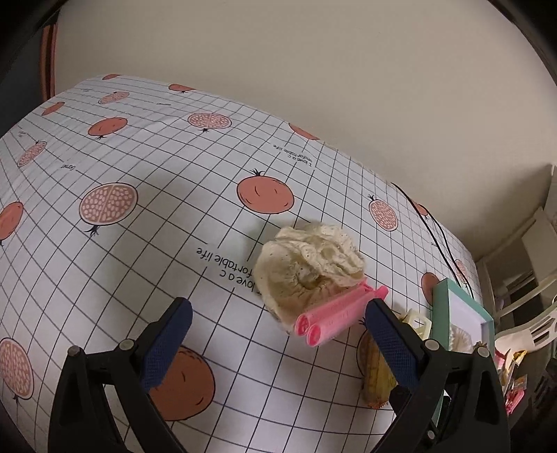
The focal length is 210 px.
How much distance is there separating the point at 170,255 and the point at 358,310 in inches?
6.40

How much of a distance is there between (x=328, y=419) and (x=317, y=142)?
1.356 ft

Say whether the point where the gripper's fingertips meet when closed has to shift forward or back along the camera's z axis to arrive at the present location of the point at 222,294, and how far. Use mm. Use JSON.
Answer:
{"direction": "forward", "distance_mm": 38}

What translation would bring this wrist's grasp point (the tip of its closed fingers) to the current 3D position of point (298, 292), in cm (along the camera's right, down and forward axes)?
(1.8, 0.9, 4.3)

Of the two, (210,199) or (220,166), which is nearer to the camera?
(210,199)

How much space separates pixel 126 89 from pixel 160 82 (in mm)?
87

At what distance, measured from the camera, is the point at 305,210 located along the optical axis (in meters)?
0.256

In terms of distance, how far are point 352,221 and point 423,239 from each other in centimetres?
17.6

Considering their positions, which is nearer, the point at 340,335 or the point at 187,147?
the point at 340,335

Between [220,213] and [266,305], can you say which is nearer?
[266,305]

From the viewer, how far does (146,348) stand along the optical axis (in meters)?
0.061

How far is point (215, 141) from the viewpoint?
10.78 inches

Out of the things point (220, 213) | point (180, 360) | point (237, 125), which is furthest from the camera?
point (237, 125)

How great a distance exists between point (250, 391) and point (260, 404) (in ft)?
0.045

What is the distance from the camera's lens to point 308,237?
0.175 metres

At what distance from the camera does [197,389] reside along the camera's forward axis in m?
0.120

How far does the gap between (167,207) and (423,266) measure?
0.367m

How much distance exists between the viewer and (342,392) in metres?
0.150

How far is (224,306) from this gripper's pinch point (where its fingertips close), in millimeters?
57

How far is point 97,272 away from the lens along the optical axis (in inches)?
5.25

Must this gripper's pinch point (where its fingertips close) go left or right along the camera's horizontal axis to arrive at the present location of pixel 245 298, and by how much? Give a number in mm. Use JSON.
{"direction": "left", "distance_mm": 27}

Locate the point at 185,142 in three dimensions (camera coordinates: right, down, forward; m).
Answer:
(-0.127, -0.134, 0.254)

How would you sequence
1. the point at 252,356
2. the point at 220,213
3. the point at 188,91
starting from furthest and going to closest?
1. the point at 188,91
2. the point at 220,213
3. the point at 252,356

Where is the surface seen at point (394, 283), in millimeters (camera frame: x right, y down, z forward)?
(151, 56, 243)

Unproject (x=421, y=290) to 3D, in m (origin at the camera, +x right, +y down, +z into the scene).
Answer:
(0.210, 0.074, 0.255)

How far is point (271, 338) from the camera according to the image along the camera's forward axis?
0.161 metres

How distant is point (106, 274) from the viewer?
0.449ft
